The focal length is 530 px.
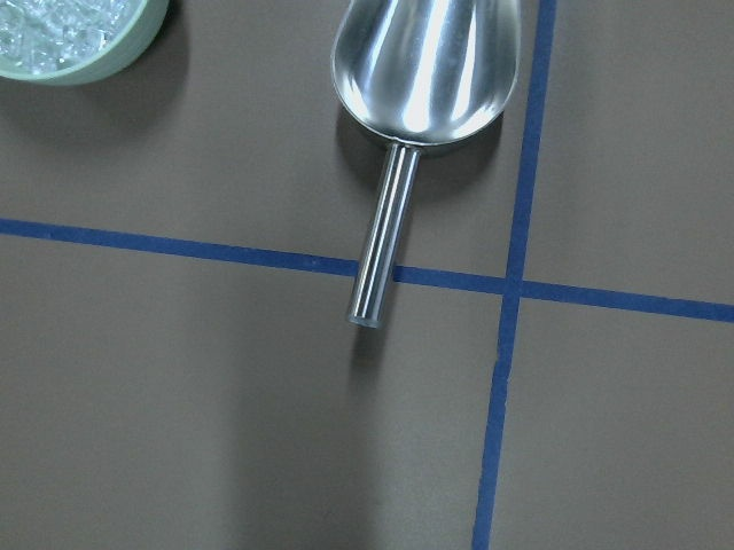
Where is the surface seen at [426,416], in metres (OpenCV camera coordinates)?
(0.035, 0.085, 0.312)

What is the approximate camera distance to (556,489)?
30.6cm

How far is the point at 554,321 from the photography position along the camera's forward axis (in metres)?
0.30

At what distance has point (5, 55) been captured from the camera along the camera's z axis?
29.3 cm

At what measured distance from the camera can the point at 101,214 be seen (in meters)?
0.33

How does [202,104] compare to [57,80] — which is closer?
[57,80]

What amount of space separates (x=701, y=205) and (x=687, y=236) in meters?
0.02

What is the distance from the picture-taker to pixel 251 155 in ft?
1.05

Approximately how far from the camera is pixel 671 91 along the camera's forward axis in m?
0.30

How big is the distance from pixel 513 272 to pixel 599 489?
13.5cm

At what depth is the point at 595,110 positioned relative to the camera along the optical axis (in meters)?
0.30

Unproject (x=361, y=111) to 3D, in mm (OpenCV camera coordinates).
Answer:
(-3, -86, 283)

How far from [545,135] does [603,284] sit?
9.2 centimetres

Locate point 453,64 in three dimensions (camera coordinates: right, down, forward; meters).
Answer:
(0.046, -0.112, 0.283)

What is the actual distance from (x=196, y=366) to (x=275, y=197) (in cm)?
11.4

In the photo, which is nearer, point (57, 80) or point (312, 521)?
point (57, 80)

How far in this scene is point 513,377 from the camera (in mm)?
307

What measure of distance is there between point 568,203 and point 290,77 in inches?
7.06

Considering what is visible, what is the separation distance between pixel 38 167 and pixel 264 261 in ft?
0.51

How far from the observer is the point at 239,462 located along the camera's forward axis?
1.057 feet
